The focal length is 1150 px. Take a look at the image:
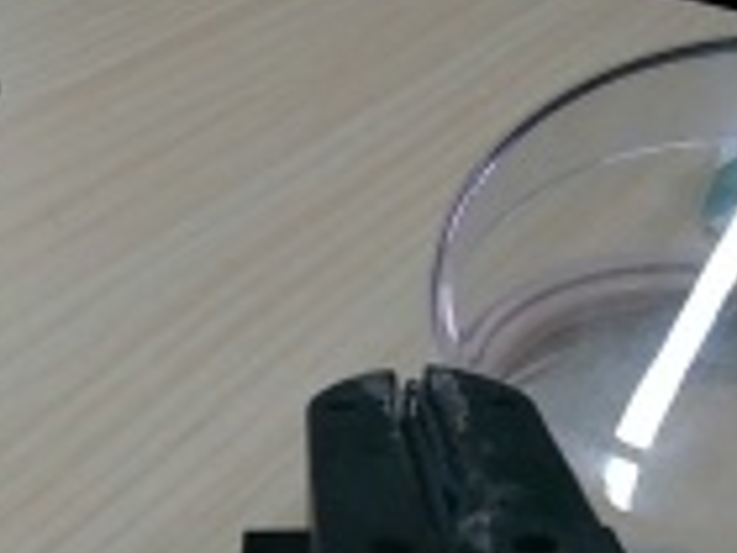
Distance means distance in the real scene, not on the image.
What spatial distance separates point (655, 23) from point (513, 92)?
0.302ft

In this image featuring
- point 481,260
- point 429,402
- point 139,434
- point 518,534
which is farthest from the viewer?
point 139,434

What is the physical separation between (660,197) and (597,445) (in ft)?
0.12

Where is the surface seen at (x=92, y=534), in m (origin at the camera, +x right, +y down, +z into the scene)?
(-0.061, 0.057, 0.247)

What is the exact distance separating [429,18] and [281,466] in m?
0.27

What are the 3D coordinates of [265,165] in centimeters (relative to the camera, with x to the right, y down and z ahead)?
(-3.5, -3.6, 38.4)

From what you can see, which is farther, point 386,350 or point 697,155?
point 386,350

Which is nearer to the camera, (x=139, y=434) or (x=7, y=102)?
(x=139, y=434)

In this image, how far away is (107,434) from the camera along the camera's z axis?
0.900 feet

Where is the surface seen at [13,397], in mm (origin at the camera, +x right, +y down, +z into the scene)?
(-90, 31, 284)

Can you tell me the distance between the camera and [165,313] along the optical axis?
0.32 meters

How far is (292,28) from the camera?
0.48 meters

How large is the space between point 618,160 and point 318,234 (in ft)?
0.63

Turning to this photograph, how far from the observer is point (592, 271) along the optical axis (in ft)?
0.55

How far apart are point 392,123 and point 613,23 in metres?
0.13

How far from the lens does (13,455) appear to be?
10.53 inches

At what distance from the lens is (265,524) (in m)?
0.25

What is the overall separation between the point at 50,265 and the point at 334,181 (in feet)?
0.32

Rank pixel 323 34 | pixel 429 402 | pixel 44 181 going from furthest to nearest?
pixel 323 34
pixel 44 181
pixel 429 402

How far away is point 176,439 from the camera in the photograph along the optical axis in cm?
27.4

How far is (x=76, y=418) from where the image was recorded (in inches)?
10.98

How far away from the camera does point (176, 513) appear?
25.3 cm
